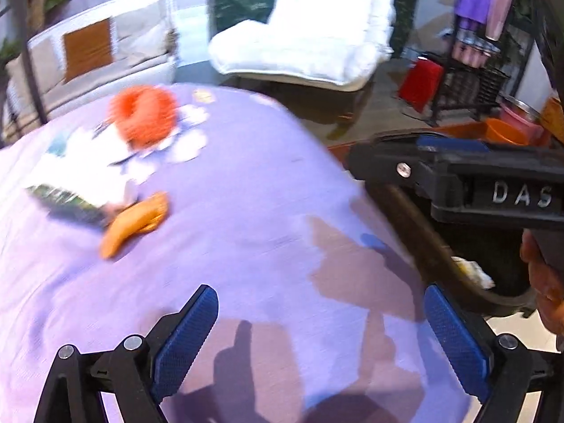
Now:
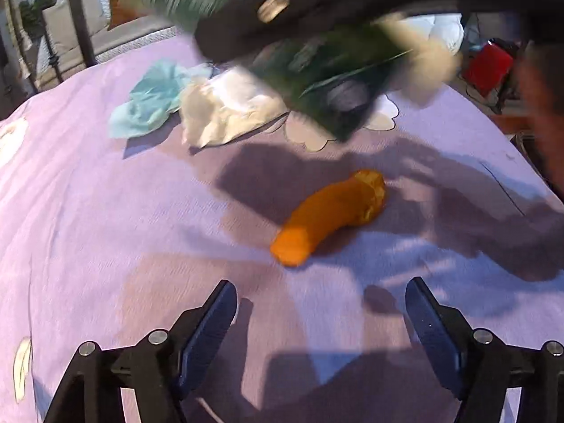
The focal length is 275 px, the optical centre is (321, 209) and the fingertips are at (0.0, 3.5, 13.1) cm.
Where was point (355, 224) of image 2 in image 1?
[140, 232]
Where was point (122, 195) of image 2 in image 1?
[37, 225]
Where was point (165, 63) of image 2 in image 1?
[64, 133]
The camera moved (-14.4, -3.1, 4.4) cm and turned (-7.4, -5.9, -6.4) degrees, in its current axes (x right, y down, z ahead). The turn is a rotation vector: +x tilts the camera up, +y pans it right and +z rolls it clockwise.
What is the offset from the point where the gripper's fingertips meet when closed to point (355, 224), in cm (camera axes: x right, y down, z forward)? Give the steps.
In image 1: (140, 232)
Lens distortion: too large to triangulate
Depth ≈ 15.0 cm
Right of the camera = (x − centre x) × depth ÷ focal length = (355 − 321) × 15.0 ÷ 275 = 1.9 cm
Down from the camera = (y − centre y) × depth ÷ focal length = (224 − 209) × 15.0 ÷ 275 = 0.8 cm
Offset = (right, down, depth) − fingertips = (1.9, 0.8, 15.0) − (0.0, 3.5, 13.1) = (1.9, -2.7, 1.9) cm
Between the fingers? no
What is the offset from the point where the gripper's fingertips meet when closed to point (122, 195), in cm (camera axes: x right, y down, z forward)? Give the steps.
In image 1: (37, 225)
Lens distortion: too large to triangulate
Depth ≈ 14.6 cm
Right of the camera ≈ -13.1 cm
Down from the camera ≈ -0.9 cm
Offset = (right, down, depth) − fingertips = (-13.1, -0.9, 14.6) − (0.0, 3.5, 13.1) = (-13.1, -4.4, 1.5) cm
Between the fingers? no
